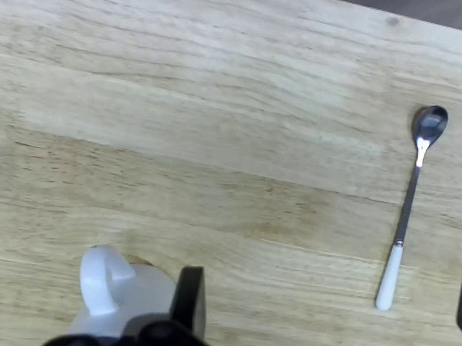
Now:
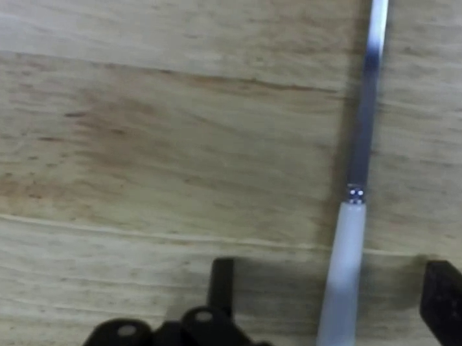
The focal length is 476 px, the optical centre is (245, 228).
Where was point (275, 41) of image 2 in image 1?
[377, 185]
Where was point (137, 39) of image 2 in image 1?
[328, 180]
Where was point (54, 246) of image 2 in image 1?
[278, 253]
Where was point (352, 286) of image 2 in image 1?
[393, 279]
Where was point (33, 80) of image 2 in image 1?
[287, 191]
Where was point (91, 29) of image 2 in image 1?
[313, 176]
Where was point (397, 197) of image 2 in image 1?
[414, 245]
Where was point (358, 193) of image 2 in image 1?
[400, 242]
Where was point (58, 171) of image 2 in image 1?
[287, 224]
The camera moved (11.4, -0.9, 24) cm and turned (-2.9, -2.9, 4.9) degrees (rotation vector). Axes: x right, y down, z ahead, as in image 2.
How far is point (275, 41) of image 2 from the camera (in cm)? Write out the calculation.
Match in image 1: (377, 185)
Lens distortion: small
With the camera's turn undone = (377, 185) rotated by (2.9, 2.9, -4.9) degrees = (399, 147)
Disparity in x = 399 − 275 = 124 px
Pixels from centre = 399 − 245 = 154 px
Depth = (focal length × move right − pixels from centre × move ahead) ÷ disparity = (476 × 11.4 − 154 × 24) ÷ 124 = (5426.4 − 3696) ÷ 124 = 1730.4 ÷ 124 = 14.0 cm
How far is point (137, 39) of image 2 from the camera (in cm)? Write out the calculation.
Match in image 1: (328, 180)
Lens distortion: small
With the camera's turn undone = (328, 180) rotated by (2.9, 2.9, -4.9) degrees = (348, 147)
Disparity in x = 348 − 137 = 211 px
Pixels from centre = 348 − 245 = 103 px
Depth = (focal length × move right − pixels from centre × move ahead) ÷ disparity = (476 × 11.4 − 103 × 24) ÷ 211 = (5426.4 − 2472) ÷ 211 = 2954.4 ÷ 211 = 14.0 cm
